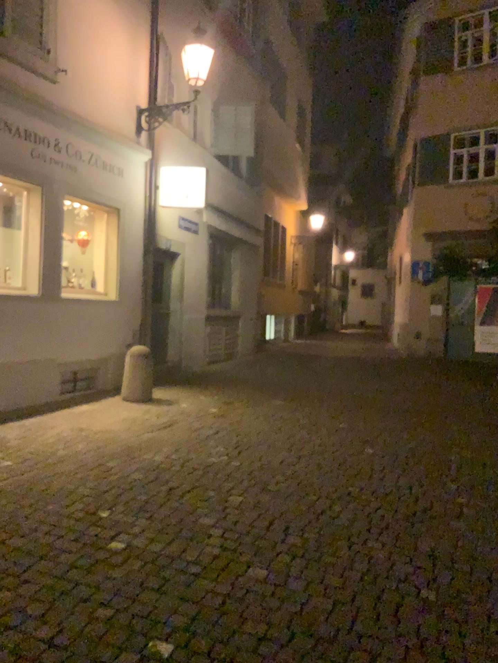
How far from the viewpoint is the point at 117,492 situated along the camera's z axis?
3.90 m

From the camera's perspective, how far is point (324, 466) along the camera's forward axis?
482 centimetres

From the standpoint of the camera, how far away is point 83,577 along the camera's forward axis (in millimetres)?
2801

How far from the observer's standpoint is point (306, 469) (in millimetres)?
4723

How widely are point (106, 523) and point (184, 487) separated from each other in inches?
31.3

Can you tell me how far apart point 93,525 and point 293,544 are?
121 centimetres

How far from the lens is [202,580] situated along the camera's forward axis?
112 inches

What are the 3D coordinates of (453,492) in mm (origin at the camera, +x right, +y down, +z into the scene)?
(1628, 1329, 4406)

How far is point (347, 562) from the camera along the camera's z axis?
3137mm

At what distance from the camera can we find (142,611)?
255 centimetres

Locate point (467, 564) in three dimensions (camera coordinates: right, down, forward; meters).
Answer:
(1.28, 1.41, 3.27)

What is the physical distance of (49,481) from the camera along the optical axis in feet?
13.1

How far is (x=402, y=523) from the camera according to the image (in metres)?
3.74

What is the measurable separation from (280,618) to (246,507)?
126 centimetres

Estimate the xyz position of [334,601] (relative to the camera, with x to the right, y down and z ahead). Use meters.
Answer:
(0.43, 1.37, 2.75)
